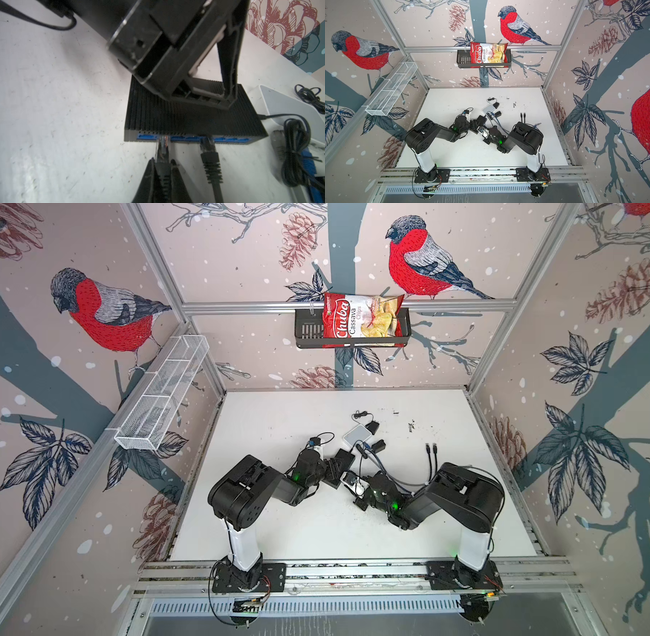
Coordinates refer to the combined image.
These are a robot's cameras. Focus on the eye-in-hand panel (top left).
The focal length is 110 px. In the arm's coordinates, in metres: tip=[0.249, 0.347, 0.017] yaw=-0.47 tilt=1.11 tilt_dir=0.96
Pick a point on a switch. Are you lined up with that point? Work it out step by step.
Switch: pixel (175, 114)
Where the gripper would land, going straight down: (160, 164)
Error right in the picture ~ 0.010 m
Error up in the picture ~ 0.038 m
Picture right, in the arm's axes = (cos(yaw), sin(yaw)) = (cos(-0.47), sin(-0.47)) = (0.892, -0.453)
Picture up, in the arm's axes = (-sin(yaw), cos(yaw)) = (0.453, 0.892)
Move = error right * picture right + error up * picture up = 0.010 * (0.892, -0.453) + 0.038 * (0.453, 0.892) = (0.026, 0.029) m
New position = tip + move = (0.249, 0.347) + (0.026, 0.029) = (0.275, 0.376) m
Distance to move = sqrt(0.026**2 + 0.029**2) = 0.039 m
Lined up (within 0.02 m)? 0.039 >= 0.02, so no
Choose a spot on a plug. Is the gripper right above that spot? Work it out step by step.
Plug: pixel (163, 146)
Where the gripper would land, going straight down: (160, 164)
Error right in the picture ~ 0.000 m
Error up in the picture ~ 0.013 m
Picture right, in the arm's axes = (cos(yaw), sin(yaw)) = (cos(-0.47), sin(-0.47)) = (0.892, -0.453)
Picture up, in the arm's axes = (-sin(yaw), cos(yaw)) = (0.453, 0.892)
Move = error right * picture right + error up * picture up = 0.000 * (0.892, -0.453) + 0.013 * (0.453, 0.892) = (0.006, 0.012) m
New position = tip + move = (0.249, 0.347) + (0.006, 0.012) = (0.255, 0.359) m
Distance to move = sqrt(0.006**2 + 0.012**2) = 0.013 m
Lined up (within 0.02 m)? 0.013 < 0.02, so yes
